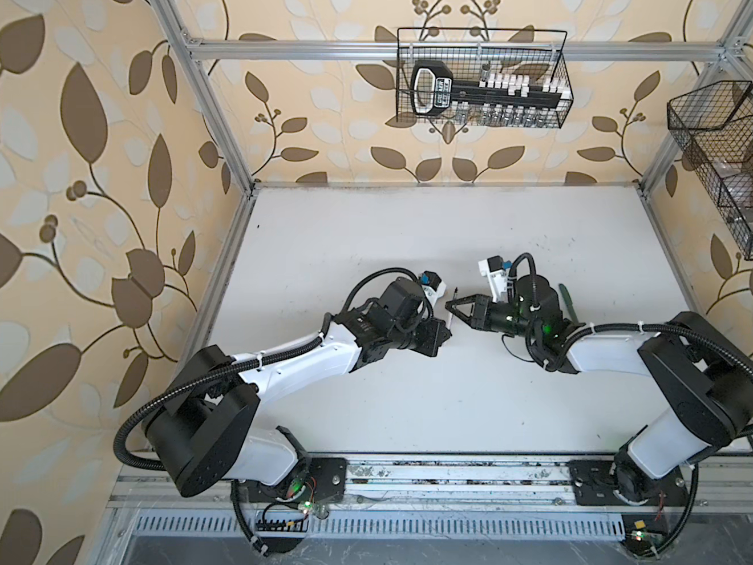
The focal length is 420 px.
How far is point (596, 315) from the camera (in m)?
0.956
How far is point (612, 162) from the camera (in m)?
1.194
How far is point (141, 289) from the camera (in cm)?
81.7
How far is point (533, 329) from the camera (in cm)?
71.5
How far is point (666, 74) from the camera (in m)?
0.991
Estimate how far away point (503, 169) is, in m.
1.218
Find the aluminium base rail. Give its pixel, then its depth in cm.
(389, 498), 73.8 cm
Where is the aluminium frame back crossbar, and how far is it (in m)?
(191, 48), 0.923 m
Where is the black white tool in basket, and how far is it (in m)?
(433, 88), 0.847 m
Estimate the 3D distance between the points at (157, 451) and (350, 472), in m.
0.410
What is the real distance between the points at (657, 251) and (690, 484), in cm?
54.7
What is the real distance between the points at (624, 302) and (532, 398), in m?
0.334
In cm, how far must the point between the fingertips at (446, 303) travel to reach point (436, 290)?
9.2
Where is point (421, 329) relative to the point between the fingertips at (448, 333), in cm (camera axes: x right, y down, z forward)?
-5.4, -3.1, -10.0
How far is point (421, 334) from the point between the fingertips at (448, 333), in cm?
11.9
